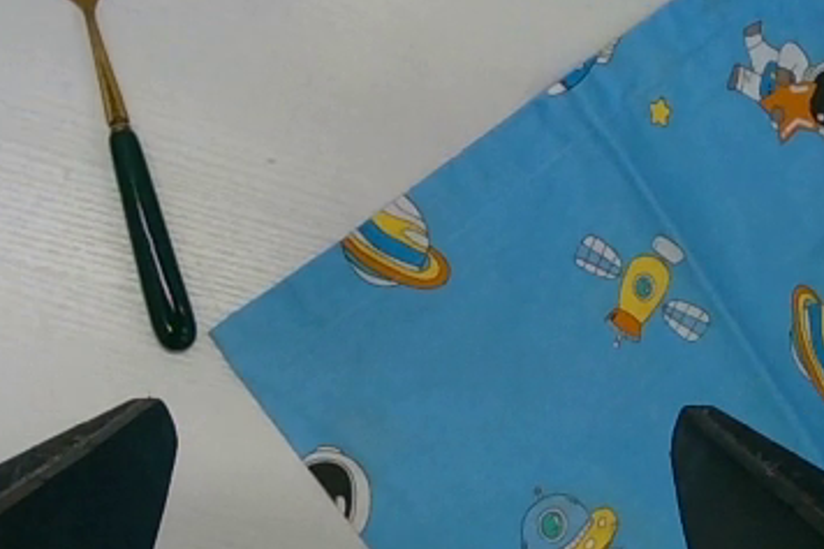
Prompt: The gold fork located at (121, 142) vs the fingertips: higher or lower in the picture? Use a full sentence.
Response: In the picture, the gold fork located at (121, 142) appears higher than the fingertips.

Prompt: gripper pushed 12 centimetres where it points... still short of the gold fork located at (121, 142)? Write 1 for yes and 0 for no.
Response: 1

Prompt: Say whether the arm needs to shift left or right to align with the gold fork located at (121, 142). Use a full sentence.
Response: Relative to my fingers, the gold fork located at (121, 142) is on my left.

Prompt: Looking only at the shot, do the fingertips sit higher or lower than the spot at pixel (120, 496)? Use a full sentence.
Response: The fingertips are higher in the shot.

